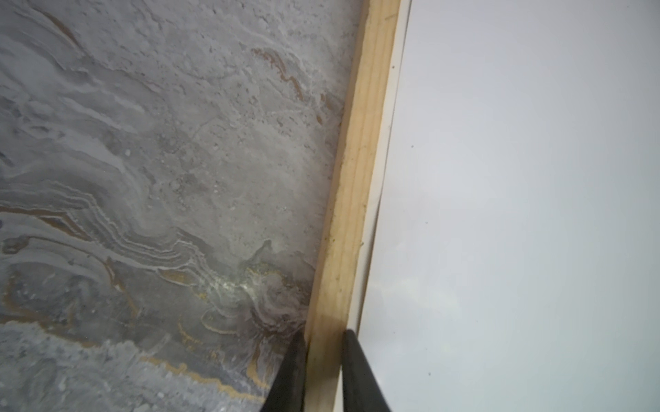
The estimated depth of pixel column 510, row 296 from the camera is 12 centimetres.
From the lens, pixel column 55, row 215 is about 10 centimetres away.
From the lens, pixel column 382, row 376 is about 11 centimetres away.
The scene depth at pixel column 278, row 106 is 12 centimetres.
The scene depth at pixel column 361, row 109 is 10 centimetres.
The camera sees pixel column 234, row 153 at a depth of 11 centimetres.
Pixel column 122, row 388 has a depth from the camera of 10 centimetres.
